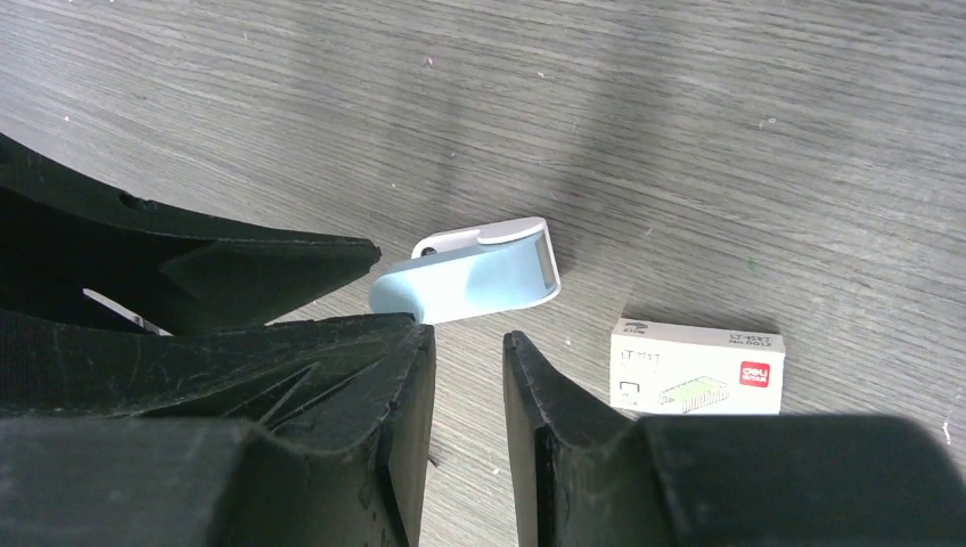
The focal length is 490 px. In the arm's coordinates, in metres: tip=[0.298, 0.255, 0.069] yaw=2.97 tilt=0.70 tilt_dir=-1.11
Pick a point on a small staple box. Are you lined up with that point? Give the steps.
Small staple box: pixel (686, 369)
Going straight down, the gripper lands at: (499, 311)
Error right in the picture ≈ 0.062 m
Error up in the picture ≈ -0.016 m
Picture right, in the arm's axes = (cos(yaw), sin(yaw)) = (cos(2.97), sin(2.97)) = (-0.985, 0.171)
Picture up, in the arm's axes = (-sin(yaw), cos(yaw)) = (-0.171, -0.985)
Move = error right · picture right + error up · picture up = 0.062 · (-0.985, 0.171) + (-0.016) · (-0.171, -0.985) = (-0.058, 0.026) m
Goal = tip + move = (0.298, 0.255) + (-0.058, 0.026) = (0.240, 0.281) m
Distance to move = √((-0.058)² + 0.026²) = 0.064 m
Lined up (within 0.02 m)? 0.064 ≥ 0.02, so no
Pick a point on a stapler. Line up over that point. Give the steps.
Stapler: pixel (481, 268)
Going straight down, the gripper lands at: (499, 311)
Error right in the picture ≈ -0.007 m
Error up in the picture ≈ 0.015 m
Picture right, in the arm's axes = (cos(yaw), sin(yaw)) = (cos(2.97), sin(2.97)) = (-0.985, 0.171)
Picture up, in the arm's axes = (-sin(yaw), cos(yaw)) = (-0.171, -0.985)
Move = error right · picture right + error up · picture up = -0.007 · (-0.985, 0.171) + 0.015 · (-0.171, -0.985) = (0.004, -0.016) m
Goal = tip + move = (0.298, 0.255) + (0.004, -0.016) = (0.302, 0.239) m
Distance to move = √(0.004² + (-0.016)²) = 0.016 m
Lined up before moving (within 0.02 m)? 0.016 < 0.02, so yes
